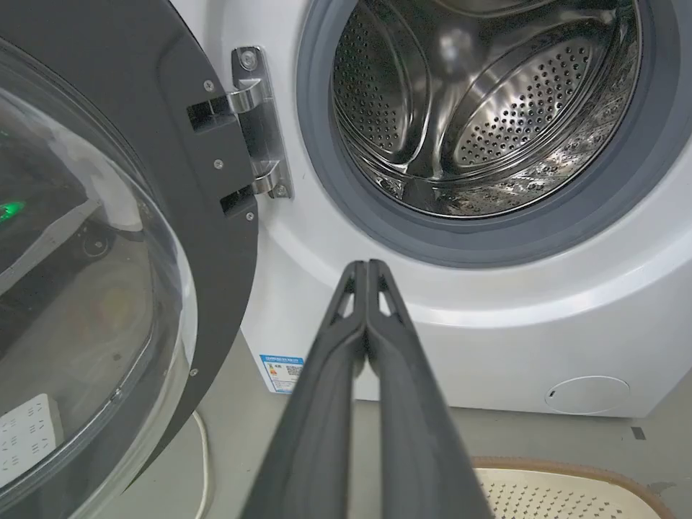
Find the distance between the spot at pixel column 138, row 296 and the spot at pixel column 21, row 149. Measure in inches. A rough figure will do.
I'd say 5 in.
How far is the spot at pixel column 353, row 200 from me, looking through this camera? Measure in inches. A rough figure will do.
It's roughly 14 in from the lens.
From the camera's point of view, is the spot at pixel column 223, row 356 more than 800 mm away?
no
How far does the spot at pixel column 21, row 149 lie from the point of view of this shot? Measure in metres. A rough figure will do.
Looks like 0.20 m.
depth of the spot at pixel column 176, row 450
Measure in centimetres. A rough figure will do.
The spot at pixel column 176, row 450 sits about 60 cm away.
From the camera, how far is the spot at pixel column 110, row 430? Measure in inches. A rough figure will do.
Roughly 11 in from the viewpoint.
